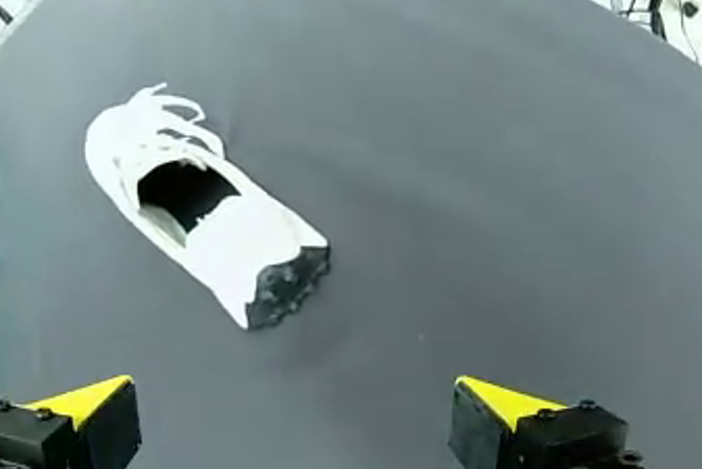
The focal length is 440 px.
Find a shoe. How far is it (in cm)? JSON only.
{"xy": [228, 244], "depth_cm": 26.4}
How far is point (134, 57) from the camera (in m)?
0.537
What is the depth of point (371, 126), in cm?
36.9
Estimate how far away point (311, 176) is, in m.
0.369
